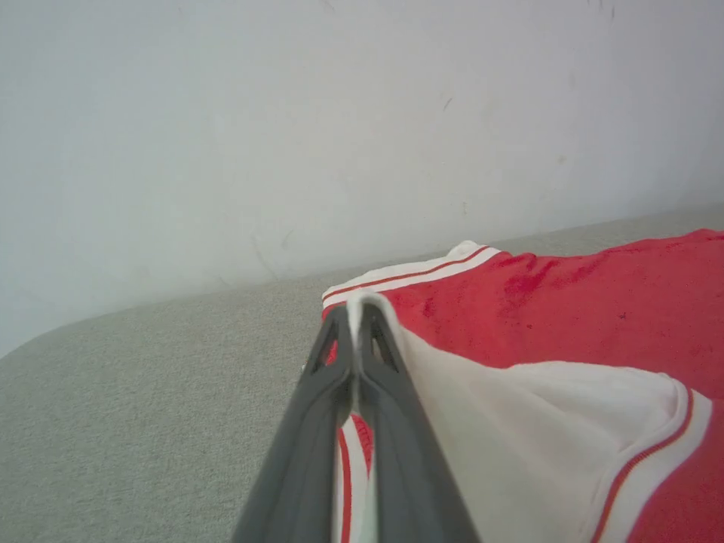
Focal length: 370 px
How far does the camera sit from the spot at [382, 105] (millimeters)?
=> 350 millimeters
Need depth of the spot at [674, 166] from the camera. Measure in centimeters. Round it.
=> 47 centimeters
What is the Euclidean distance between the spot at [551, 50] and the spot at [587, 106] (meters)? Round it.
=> 0.09 meters
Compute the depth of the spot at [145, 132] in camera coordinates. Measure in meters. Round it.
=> 0.32 meters
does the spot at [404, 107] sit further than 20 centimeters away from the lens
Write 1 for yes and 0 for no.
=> 1
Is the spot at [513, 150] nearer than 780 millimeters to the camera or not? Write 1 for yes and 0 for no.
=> 1
